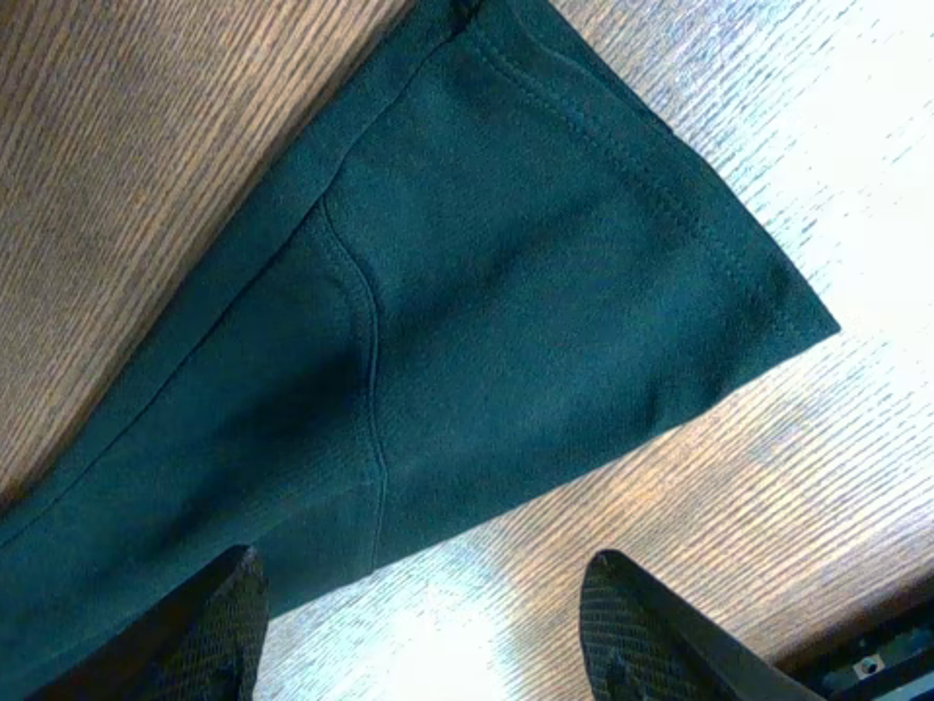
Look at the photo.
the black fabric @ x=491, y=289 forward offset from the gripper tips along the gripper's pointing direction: 9cm
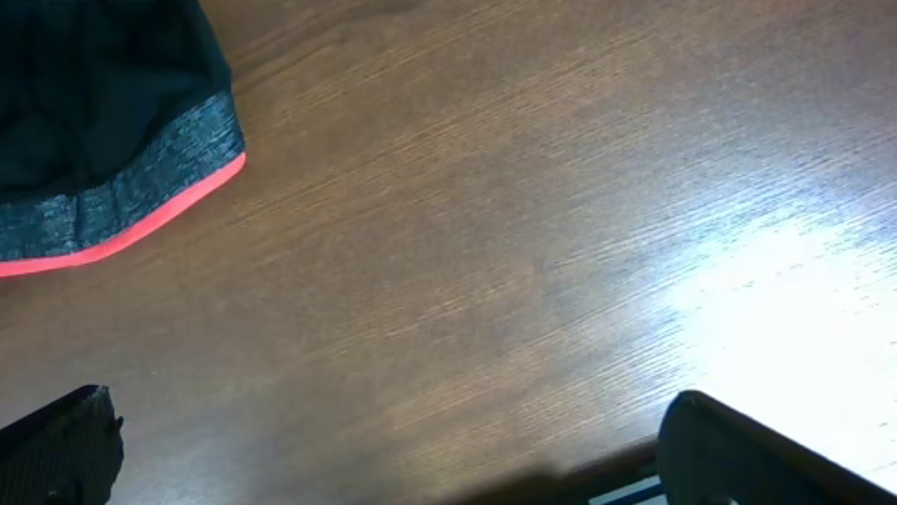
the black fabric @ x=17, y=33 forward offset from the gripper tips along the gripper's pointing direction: 30cm
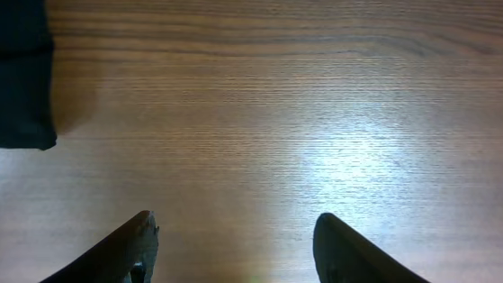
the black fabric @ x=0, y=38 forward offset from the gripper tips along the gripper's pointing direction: 15cm
